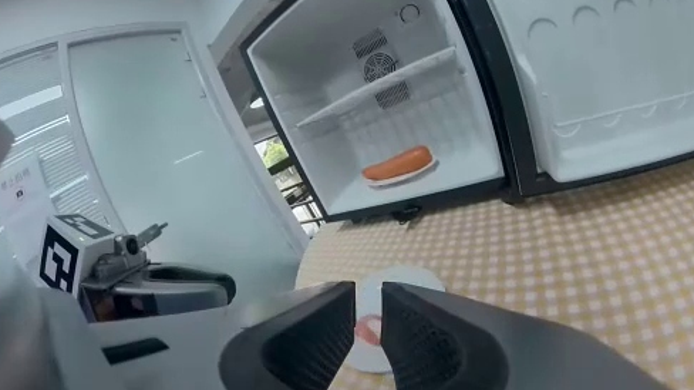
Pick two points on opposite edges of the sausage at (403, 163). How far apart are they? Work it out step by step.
True size ≈ 15.4 cm
Endpoints: (369, 179), (430, 152)
Apparent size = √((430 − 369)² + (179 − 152)²) = 67 px
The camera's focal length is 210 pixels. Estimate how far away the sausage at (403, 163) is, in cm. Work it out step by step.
Distance from the camera = focal length × true size ÷ apparent size = 210 × 15.4 ÷ 67 = 48.3 cm
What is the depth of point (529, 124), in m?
0.227
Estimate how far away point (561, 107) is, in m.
0.177
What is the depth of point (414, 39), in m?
0.455
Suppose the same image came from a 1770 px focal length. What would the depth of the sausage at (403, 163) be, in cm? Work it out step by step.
Distance from the camera = focal length × true size ÷ apparent size = 1770 × 15.4 ÷ 67 = 406.8 cm
